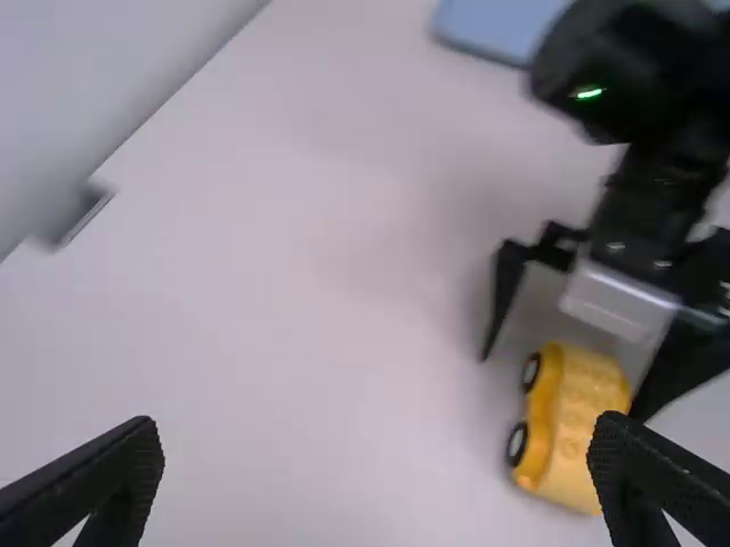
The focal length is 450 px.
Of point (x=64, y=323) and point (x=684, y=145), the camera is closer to point (x=684, y=145).
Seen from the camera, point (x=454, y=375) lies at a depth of 302 millimeters.
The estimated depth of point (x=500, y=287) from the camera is 274 millimeters.
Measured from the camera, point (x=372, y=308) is 322 millimeters away.
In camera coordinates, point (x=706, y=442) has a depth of 291 millimeters.
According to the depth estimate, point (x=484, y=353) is 303 millimeters from the camera.
